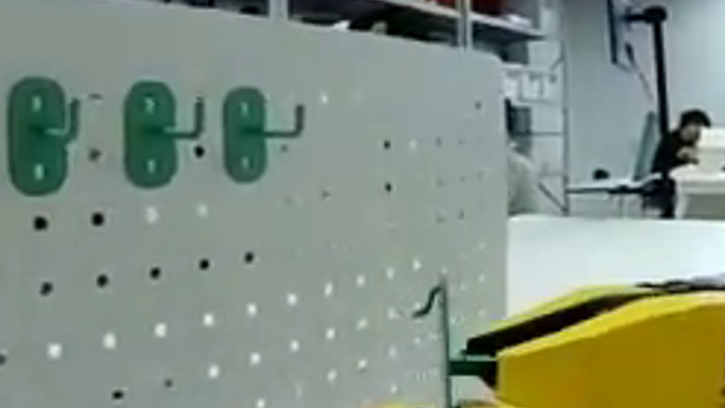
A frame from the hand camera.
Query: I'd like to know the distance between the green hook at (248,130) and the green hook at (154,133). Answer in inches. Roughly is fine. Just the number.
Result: 2
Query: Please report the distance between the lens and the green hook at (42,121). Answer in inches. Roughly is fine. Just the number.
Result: 8
